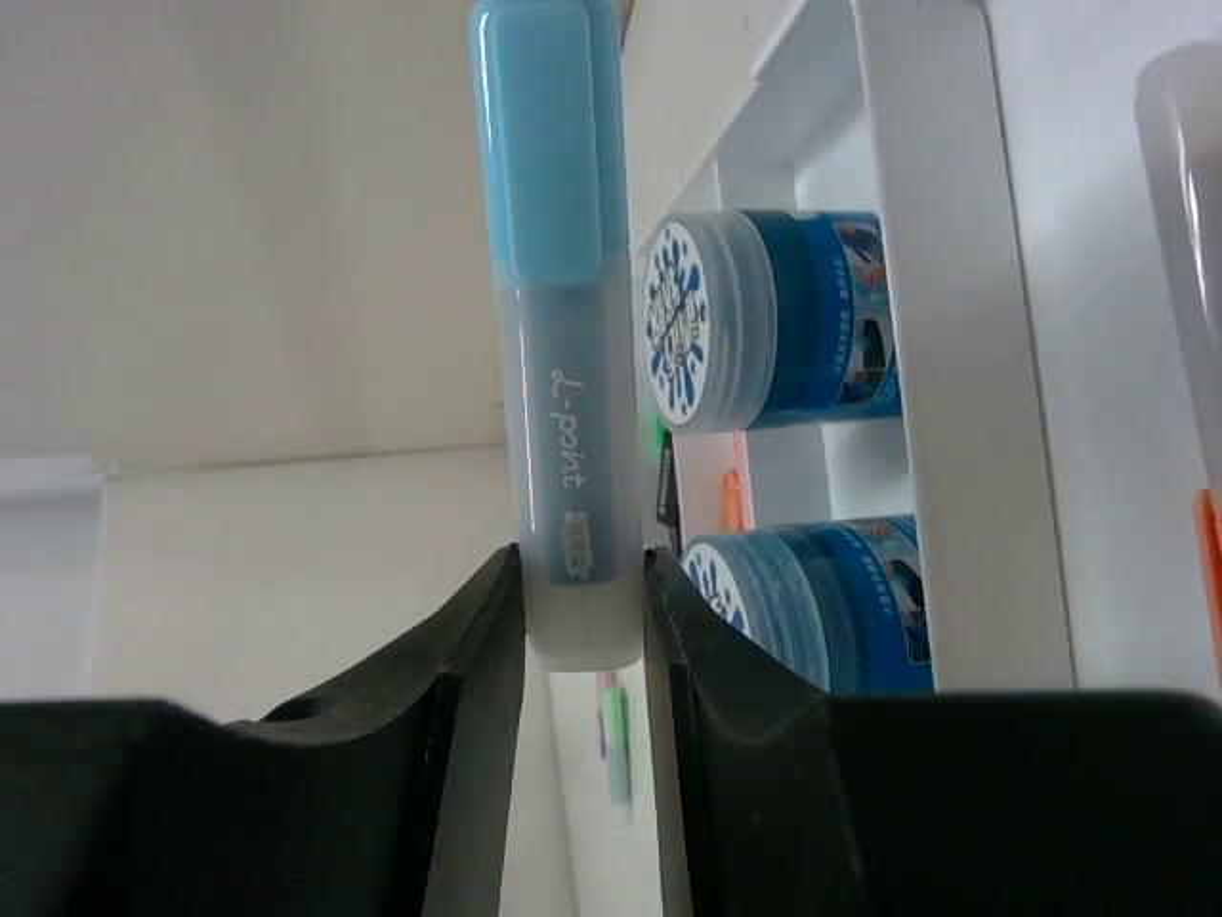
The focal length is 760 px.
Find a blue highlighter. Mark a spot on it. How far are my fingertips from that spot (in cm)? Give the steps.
Where the fingertips would meet: at (588, 561), depth ≈ 14.9 cm
Blue highlighter: at (545, 56), depth ≈ 11.7 cm
Ahead = object depth − fingertip depth = 11.7 − 14.9 = -3.2 cm
Right of the fingertips ≈ -0.6 cm
Down from the fingertips ≈ -8.3 cm
Total distance = √(ahead² + right² + down²) = √((-3.2)² + (-0.6)² + (-8.3)²) = 8.9 cm
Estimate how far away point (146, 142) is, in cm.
55.3
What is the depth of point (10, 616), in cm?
91.9
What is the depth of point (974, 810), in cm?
3.0
